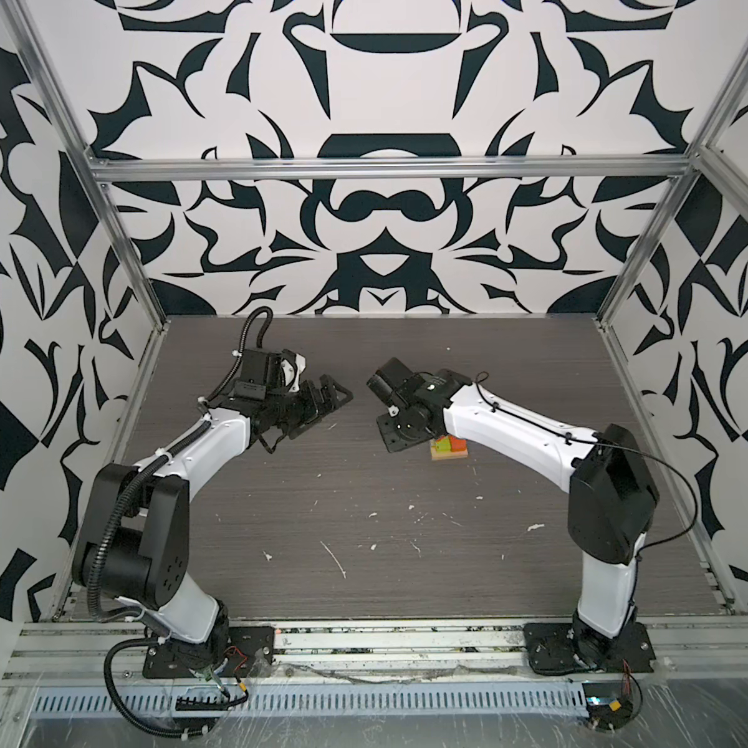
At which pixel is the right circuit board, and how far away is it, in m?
(607, 707), 0.713 m
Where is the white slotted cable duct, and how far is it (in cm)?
(547, 699), 71.5 cm
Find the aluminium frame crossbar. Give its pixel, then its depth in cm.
(229, 164), 96.6 cm
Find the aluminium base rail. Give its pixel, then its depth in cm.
(43, 652), 76.5 cm
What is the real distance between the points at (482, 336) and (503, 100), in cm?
55.7
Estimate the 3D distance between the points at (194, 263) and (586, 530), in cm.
101.0
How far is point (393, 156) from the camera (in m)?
0.951
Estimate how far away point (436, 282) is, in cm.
120.0
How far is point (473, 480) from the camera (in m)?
0.947
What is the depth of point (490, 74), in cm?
83.8
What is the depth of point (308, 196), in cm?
102.7
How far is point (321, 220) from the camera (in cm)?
106.6
